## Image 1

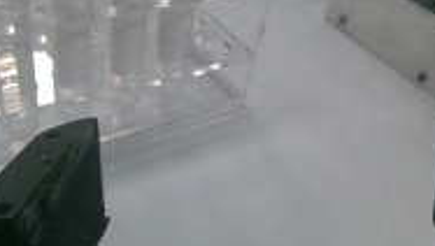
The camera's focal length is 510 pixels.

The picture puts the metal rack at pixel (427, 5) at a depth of 11.8 inches.
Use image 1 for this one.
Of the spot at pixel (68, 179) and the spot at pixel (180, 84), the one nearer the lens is the spot at pixel (68, 179).
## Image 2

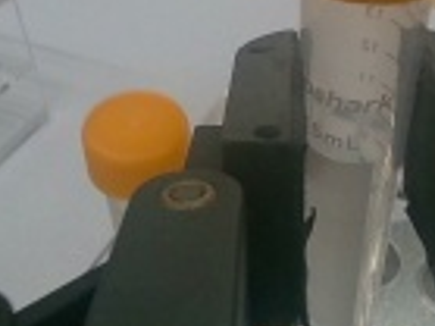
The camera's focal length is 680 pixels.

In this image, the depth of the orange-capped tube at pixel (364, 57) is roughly 2.8 inches.
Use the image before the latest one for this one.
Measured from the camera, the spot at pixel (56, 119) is 8.4 inches away.
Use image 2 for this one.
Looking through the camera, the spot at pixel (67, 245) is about 11.1 inches away.
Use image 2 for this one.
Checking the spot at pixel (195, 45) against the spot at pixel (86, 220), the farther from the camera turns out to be the spot at pixel (195, 45).
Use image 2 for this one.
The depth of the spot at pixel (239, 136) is 3.0 inches.
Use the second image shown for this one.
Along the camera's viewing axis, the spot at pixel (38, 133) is 13.1 inches out.
